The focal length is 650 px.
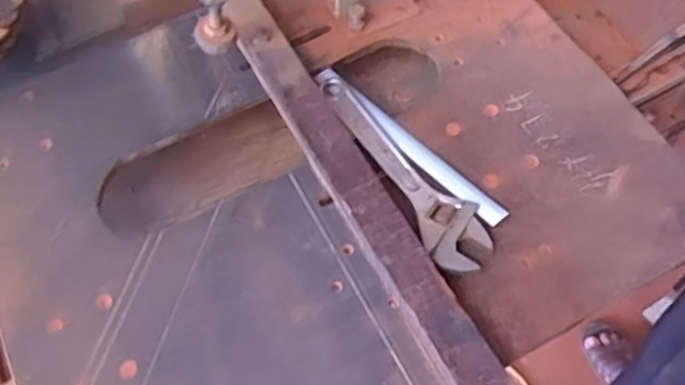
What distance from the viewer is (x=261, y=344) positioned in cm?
45.1

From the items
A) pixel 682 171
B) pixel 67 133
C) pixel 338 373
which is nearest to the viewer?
pixel 338 373

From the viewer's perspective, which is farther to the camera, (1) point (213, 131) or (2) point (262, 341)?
(1) point (213, 131)

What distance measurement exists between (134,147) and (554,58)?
1.157ft

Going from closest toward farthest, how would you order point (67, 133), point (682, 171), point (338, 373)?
point (338, 373), point (682, 171), point (67, 133)

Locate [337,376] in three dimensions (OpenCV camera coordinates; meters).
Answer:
(-0.004, 0.123, 0.435)

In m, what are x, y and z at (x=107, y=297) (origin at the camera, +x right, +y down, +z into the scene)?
(-0.171, 0.076, 0.474)

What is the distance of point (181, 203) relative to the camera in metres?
0.560

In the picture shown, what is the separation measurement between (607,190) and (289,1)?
310 mm

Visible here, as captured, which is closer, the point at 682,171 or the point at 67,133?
the point at 682,171

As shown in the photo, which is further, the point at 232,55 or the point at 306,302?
the point at 232,55

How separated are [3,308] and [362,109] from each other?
307 millimetres

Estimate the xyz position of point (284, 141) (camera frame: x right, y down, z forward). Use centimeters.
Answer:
(-5.2, -4.6, 58.3)

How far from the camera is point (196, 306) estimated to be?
46.7 centimetres

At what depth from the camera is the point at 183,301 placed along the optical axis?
1.535ft

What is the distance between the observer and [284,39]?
55.0cm

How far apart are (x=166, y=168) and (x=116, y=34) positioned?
0.594 feet

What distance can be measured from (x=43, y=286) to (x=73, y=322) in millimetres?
40

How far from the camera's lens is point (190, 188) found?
566mm

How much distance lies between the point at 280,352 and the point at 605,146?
11.49 inches

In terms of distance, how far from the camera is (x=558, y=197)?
486 mm

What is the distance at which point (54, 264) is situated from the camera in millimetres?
491

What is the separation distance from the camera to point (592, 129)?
1.682 ft
